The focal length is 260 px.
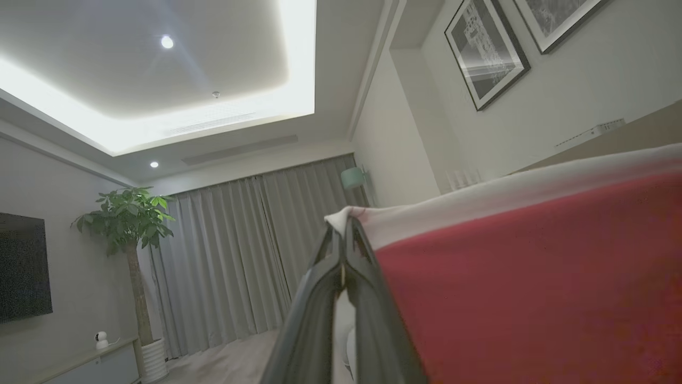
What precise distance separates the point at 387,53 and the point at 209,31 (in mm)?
1361

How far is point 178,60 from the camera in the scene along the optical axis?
2012mm

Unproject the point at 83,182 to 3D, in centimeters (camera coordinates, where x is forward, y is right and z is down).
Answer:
(249.1, -257.3, -21.8)

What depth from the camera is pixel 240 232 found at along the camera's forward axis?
350.1 cm

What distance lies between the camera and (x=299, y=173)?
12.383 ft

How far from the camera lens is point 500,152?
5.343 ft

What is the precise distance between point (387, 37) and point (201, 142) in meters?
2.306

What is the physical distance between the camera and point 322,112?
10.306ft

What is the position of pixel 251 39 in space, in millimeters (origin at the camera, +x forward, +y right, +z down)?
(1996, -700, -1287)

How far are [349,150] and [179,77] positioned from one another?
7.551 feet

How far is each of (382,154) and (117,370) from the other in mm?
2955

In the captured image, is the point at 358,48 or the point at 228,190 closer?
the point at 358,48

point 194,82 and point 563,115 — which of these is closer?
point 563,115

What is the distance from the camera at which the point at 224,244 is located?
11.325 feet

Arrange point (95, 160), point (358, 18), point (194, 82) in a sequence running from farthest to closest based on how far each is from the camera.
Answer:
point (95, 160) → point (194, 82) → point (358, 18)

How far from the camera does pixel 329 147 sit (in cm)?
386.4

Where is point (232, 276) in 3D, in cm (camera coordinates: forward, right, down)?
(337.5, -141.7, 93.8)

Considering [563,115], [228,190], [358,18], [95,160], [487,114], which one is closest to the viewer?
[563,115]

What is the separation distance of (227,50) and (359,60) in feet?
3.844

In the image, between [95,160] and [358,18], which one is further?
[95,160]

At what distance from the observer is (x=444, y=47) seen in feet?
6.131

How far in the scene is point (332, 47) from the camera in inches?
87.31

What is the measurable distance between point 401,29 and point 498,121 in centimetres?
99.3
